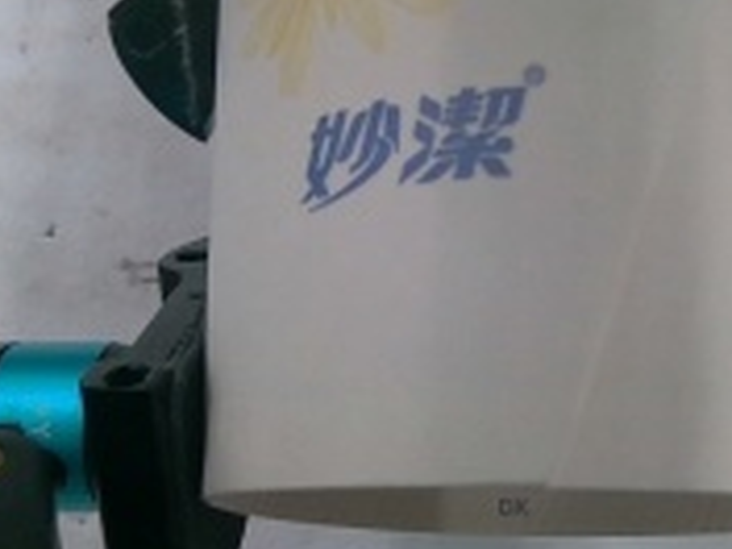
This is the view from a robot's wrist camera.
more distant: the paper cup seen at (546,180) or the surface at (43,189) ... surface at (43,189)
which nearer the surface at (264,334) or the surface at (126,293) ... surface at (264,334)
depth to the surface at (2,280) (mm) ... 185
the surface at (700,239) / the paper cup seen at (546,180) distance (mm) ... 10
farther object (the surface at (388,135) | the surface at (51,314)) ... surface at (51,314)
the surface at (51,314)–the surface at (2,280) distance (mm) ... 13
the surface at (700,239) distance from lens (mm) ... 50
